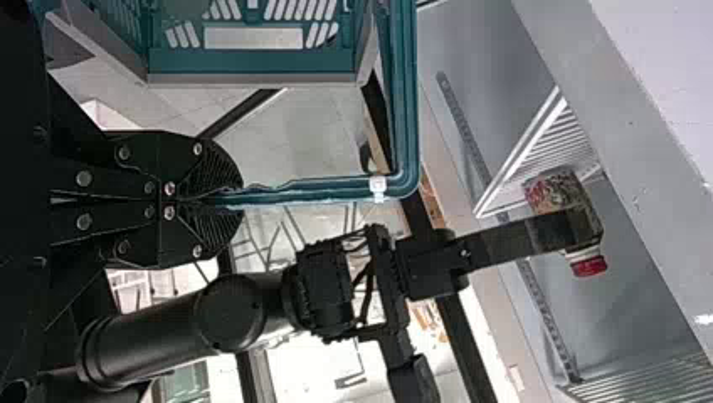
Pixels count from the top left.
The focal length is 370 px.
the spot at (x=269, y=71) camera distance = 35.5 cm
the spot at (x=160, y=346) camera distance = 35.6 cm
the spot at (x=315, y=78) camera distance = 36.6 cm
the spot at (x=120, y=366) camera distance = 36.2 cm
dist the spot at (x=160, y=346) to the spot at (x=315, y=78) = 30.7 cm
